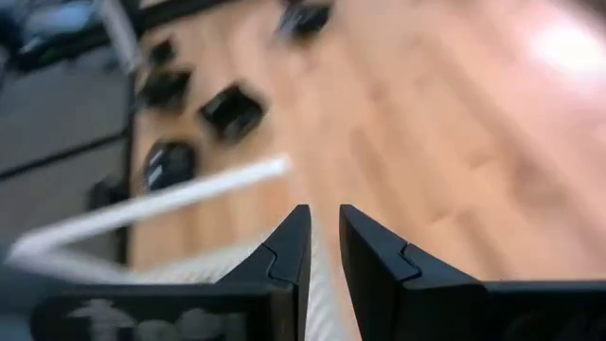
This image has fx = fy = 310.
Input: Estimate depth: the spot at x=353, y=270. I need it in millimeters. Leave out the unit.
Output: 90
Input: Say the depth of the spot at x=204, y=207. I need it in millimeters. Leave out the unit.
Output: 404
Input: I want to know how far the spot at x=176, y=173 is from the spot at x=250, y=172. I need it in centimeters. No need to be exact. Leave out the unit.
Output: 22
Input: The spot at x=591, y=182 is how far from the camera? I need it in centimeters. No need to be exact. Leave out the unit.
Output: 33
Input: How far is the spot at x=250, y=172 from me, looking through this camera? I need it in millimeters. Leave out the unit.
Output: 230
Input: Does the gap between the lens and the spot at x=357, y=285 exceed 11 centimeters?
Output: no
